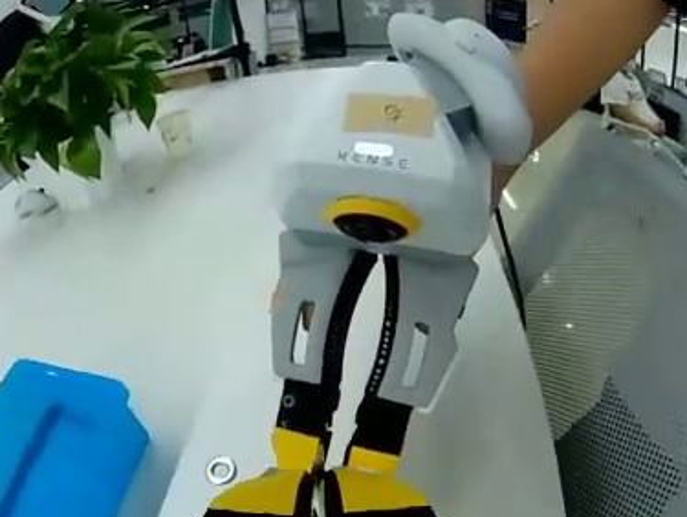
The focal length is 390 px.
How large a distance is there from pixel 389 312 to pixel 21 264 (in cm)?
55.2

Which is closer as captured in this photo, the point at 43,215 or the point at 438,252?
the point at 438,252

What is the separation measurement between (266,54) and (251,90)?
5332 millimetres

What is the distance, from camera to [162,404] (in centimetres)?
24.1

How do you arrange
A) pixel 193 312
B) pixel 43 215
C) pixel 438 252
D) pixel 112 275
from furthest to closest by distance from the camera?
pixel 43 215 > pixel 112 275 > pixel 193 312 > pixel 438 252

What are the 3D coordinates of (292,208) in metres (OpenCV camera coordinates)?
(-0.015, -0.016, 0.116)

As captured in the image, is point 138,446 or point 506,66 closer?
point 506,66

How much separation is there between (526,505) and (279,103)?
1031mm

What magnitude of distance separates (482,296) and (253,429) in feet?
0.711

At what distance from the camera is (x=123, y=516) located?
167 mm

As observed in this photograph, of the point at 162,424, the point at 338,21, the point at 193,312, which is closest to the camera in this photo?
the point at 162,424

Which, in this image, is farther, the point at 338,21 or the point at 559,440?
the point at 338,21

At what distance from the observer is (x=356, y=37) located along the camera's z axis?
5.448 meters

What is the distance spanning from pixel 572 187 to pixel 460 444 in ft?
0.760

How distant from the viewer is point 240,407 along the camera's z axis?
240mm

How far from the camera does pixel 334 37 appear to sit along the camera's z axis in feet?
17.959

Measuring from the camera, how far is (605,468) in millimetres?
191

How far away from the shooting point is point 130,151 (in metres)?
0.793

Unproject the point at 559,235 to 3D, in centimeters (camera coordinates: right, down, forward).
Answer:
(19.1, -2.4, 30.3)

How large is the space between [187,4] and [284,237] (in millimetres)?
6483

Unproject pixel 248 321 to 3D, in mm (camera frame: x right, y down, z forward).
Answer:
(-79, 52, 309)

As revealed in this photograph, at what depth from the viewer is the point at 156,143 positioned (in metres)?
0.803

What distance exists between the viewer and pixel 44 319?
0.320 meters
